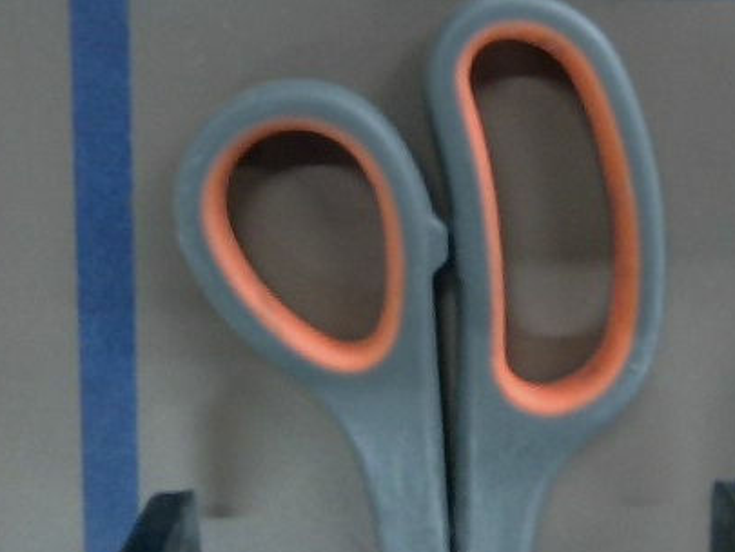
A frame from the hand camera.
Would panning the wrist camera slightly left bring the handle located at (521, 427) nearer the image centre? Answer in JSON. -> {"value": "no"}
Treated as a south-up map, would the scissors lie to the south of the handle? Answer in JSON. -> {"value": "no"}
If the left and right halves of the photo were swapped, would the handle end up in the right half? Answer in JSON. -> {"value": "no"}
